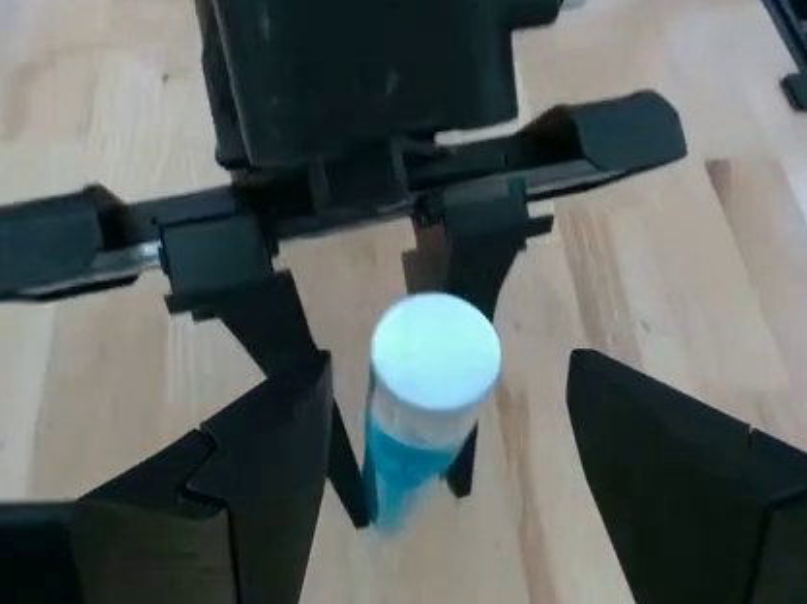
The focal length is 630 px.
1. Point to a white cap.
(438, 347)
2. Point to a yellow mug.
No yellow mug in this image.
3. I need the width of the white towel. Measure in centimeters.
Can't see any white towel.
